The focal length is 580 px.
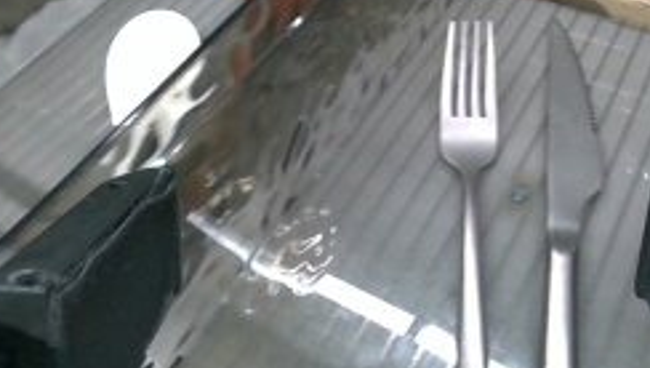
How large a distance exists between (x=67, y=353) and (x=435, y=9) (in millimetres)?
245

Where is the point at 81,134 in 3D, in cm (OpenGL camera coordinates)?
(-11.1, 2.3, -26.8)

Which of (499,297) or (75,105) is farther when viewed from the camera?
(75,105)

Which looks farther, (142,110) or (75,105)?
(75,105)

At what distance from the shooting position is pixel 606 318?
7.52 inches

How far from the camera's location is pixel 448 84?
0.250 m

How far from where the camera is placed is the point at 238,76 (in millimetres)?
194

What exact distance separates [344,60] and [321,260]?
7.5 centimetres

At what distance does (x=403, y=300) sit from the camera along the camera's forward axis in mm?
204

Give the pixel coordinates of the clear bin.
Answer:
(640, 4)

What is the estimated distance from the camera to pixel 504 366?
187mm

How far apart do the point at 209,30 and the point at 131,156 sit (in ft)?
0.487

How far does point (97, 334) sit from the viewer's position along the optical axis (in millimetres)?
70

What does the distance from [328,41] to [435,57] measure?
0.082m

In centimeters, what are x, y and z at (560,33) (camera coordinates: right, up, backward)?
(11.0, 7.0, -26.1)

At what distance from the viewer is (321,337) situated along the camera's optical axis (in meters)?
0.200

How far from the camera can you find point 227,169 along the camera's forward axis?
186mm

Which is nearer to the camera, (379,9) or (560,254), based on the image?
(560,254)
